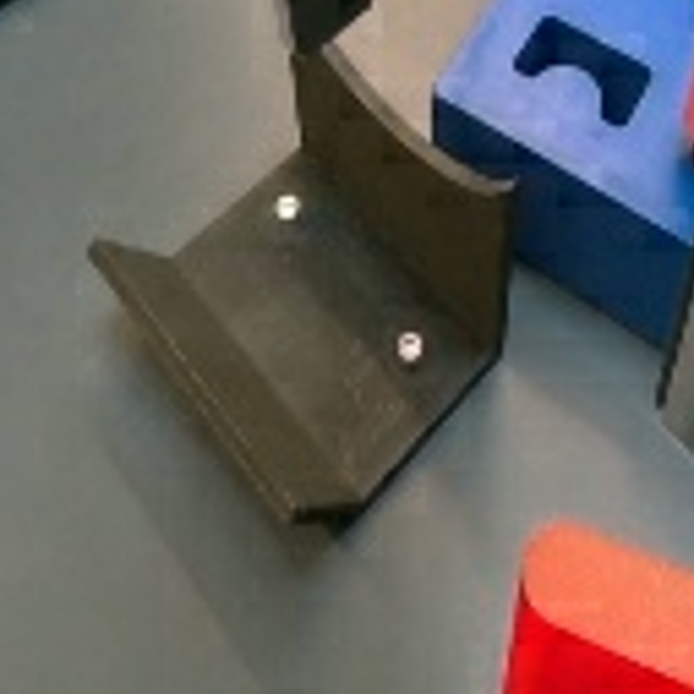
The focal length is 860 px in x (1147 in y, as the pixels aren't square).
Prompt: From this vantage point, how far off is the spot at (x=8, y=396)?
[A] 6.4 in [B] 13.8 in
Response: B

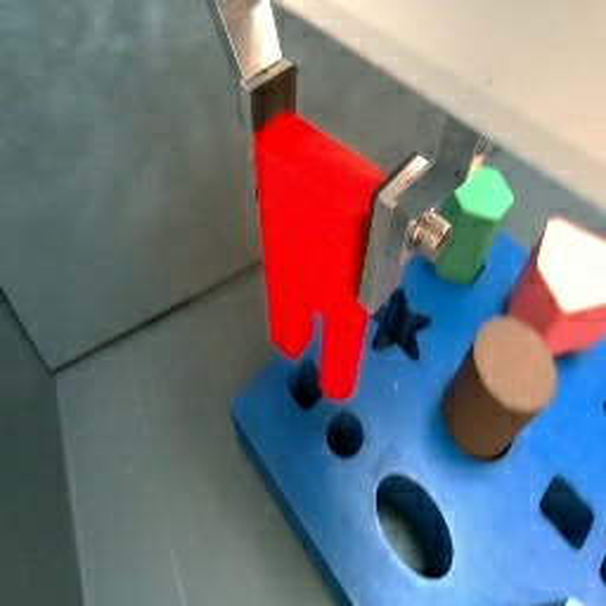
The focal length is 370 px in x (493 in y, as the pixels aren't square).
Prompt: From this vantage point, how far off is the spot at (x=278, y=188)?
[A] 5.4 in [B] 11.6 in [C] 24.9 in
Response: A

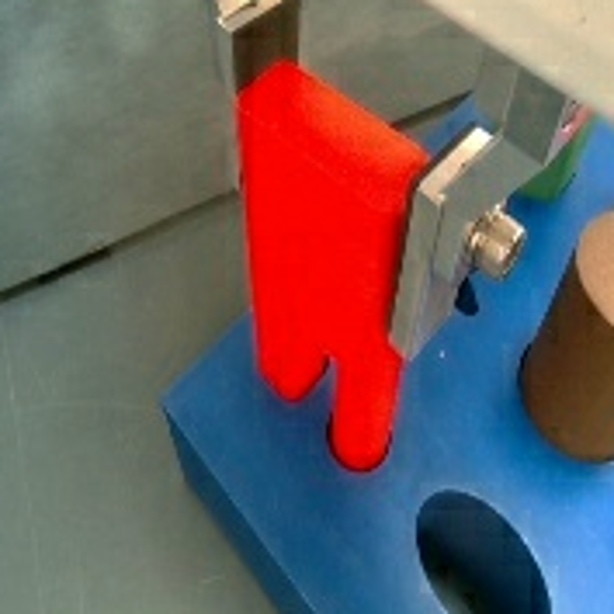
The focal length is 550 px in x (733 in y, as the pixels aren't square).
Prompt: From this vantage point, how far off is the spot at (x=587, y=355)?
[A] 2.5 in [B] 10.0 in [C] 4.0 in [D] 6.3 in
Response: D

